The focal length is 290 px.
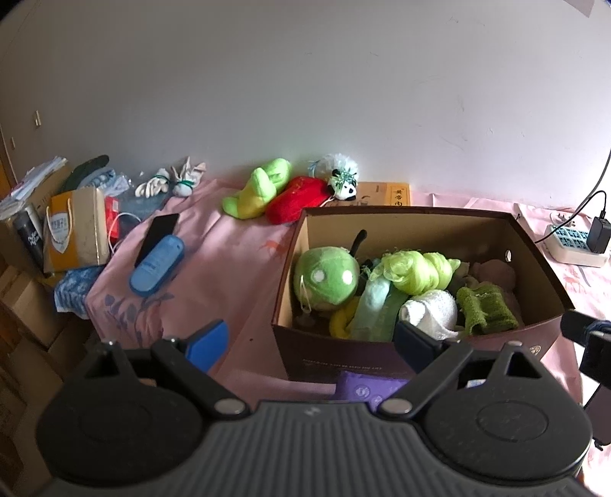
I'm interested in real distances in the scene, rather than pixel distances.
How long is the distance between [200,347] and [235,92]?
683 mm

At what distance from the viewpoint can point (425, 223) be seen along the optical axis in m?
0.39

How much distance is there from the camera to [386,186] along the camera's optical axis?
65.4 centimetres

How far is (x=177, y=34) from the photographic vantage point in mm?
519

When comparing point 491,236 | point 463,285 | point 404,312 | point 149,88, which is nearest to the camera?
point 404,312

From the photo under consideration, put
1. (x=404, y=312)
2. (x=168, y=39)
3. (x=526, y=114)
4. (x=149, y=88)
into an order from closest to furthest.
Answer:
1. (x=404, y=312)
2. (x=526, y=114)
3. (x=168, y=39)
4. (x=149, y=88)

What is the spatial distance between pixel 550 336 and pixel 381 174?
0.53 meters

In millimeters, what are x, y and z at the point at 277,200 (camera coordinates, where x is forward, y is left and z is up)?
(585, 78, 113)

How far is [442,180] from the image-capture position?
626 mm

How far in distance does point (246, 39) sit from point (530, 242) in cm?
70.1

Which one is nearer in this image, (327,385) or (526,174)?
(327,385)

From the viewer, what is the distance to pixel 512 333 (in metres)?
0.20

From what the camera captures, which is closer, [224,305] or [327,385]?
[327,385]

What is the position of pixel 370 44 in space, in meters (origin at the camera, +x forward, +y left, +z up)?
(0.476, -0.117, 0.445)

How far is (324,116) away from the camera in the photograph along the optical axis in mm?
606

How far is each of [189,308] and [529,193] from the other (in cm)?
80.8

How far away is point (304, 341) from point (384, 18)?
2.028ft

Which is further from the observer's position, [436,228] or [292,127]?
[292,127]

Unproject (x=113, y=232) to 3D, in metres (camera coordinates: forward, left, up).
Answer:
(0.596, 0.517, 0.057)

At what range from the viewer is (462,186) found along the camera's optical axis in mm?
619

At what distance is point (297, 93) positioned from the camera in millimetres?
584

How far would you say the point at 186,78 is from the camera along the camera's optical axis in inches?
23.63

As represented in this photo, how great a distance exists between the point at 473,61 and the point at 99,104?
113.8 cm
